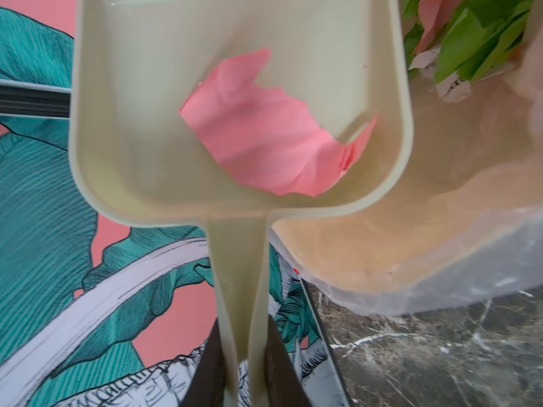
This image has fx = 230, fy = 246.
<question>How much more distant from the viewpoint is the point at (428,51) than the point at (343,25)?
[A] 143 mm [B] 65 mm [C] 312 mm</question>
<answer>A</answer>
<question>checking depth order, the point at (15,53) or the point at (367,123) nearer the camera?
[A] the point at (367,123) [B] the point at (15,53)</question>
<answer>A</answer>
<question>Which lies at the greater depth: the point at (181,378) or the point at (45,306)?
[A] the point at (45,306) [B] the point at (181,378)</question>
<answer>B</answer>
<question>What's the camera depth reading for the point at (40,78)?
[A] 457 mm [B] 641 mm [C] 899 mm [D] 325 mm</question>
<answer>D</answer>
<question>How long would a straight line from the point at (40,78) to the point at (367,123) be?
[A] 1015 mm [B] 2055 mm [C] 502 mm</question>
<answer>C</answer>
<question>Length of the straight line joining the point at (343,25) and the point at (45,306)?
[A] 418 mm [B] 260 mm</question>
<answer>A</answer>
